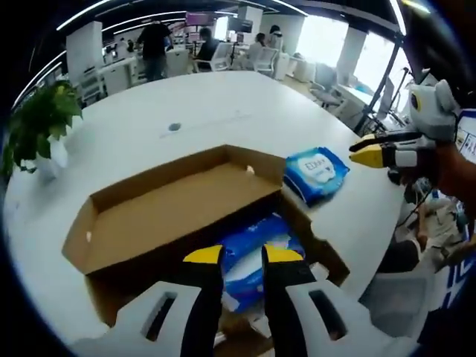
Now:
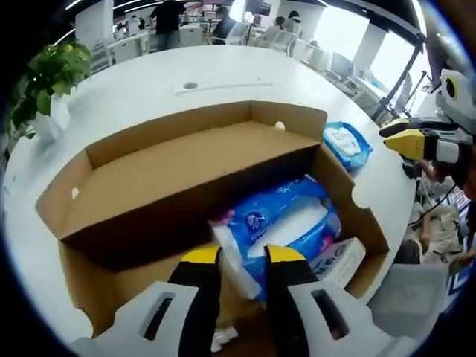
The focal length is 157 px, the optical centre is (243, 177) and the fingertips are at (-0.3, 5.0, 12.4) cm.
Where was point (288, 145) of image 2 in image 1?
[255, 193]
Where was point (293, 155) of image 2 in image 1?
[258, 201]
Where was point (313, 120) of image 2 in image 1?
[275, 167]
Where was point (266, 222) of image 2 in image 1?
[236, 256]
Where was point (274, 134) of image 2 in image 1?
[245, 179]
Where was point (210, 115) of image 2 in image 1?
[192, 163]
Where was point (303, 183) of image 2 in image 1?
[270, 221]
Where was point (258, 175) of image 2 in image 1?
[230, 219]
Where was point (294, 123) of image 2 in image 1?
[260, 169]
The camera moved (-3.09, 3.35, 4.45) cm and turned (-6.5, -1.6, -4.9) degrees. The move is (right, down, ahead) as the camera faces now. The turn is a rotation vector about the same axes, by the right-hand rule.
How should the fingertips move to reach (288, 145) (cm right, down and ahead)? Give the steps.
Match in image 1: (255, 193)
Lens distortion: too large to triangulate
Depth by eye ≈ 15.5 cm
Right of the camera ≈ 4.6 cm
Down from the camera ≈ -3.3 cm
From the fingertips = (right, down, depth) - fingertips = (4.6, -3.3, 15.5) - (-0.3, 5.0, 12.4) = (4.9, -8.3, 3.1) cm
Between the fingers? no
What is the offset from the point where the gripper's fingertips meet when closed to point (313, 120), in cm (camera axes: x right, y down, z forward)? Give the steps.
Match in image 1: (275, 167)
Lens distortion: too large to triangulate
Depth by eye ≈ 16.9 cm
Right of the camera ≈ 8.5 cm
Down from the camera ≈ -6.8 cm
From the fingertips = (right, down, depth) - fingertips = (8.5, -6.8, 16.9) - (-0.3, 5.0, 12.4) = (8.8, -11.8, 4.5) cm
Between the fingers? no
